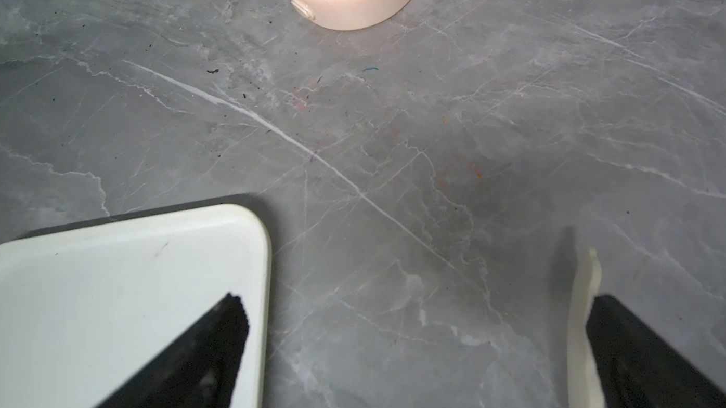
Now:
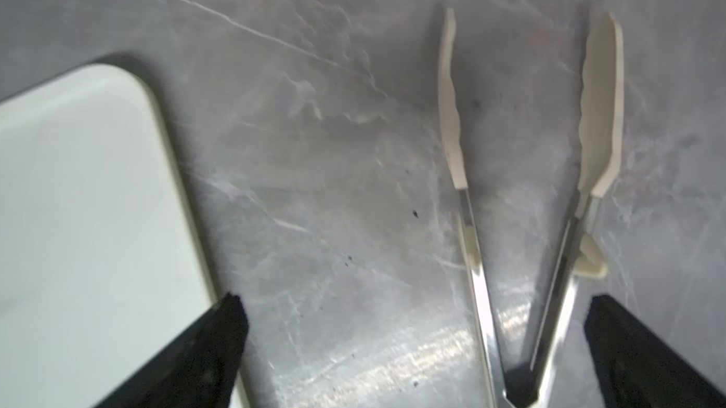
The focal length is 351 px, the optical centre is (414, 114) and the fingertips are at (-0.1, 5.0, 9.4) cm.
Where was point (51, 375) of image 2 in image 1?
out of view
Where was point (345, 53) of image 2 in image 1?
[462, 256]
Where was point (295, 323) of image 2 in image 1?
out of view
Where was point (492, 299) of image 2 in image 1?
out of view
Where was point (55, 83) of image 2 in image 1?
[192, 211]
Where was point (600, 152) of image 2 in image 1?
out of view
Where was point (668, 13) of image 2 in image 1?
out of view
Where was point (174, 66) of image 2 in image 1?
[297, 221]
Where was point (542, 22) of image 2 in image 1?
[689, 282]
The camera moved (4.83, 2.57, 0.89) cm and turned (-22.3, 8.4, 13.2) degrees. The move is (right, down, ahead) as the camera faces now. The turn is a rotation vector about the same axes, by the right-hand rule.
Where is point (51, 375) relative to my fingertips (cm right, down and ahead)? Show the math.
In image 1: out of view, so can't triangulate
Depth by eye ≈ 20.8 cm
Right of the camera ≈ -21.6 cm
Down from the camera ≈ 14.6 cm
From the fingertips = (right, down, depth) - fingertips = (-21.6, 14.6, 20.8) - (-0.1, 5.0, 9.4) = (-21.5, 9.6, 11.4) cm
Is that point where the fingertips would close? no
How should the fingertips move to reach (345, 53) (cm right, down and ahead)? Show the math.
In image 1: (462, 256)
Lens distortion: small
Corrected for the turn = (462, 256) rotated by (22.3, -8.4, -13.2) degrees = (422, 105)
Shift in x = 422 - 345 = 77 px
Pixels from centre = 422 - 414 = 8 px
Depth = (focal length * move right - pixels from centre * move ahead) / shift = (351 * 4.83 - 8 * 0.89) / 77 = (1695.33 - 7.12) / 77 = 1688.21 / 77 = 21.9 cm
Right of the camera ≈ -4.3 cm
Down from the camera ≈ -3.6 cm
From the fingertips = (right, down, depth) - fingertips = (-4.3, -3.6, 21.9) - (-0.1, 5.0, 9.4) = (-4.2, -8.6, 12.5) cm
Is that point where the fingertips would close? no
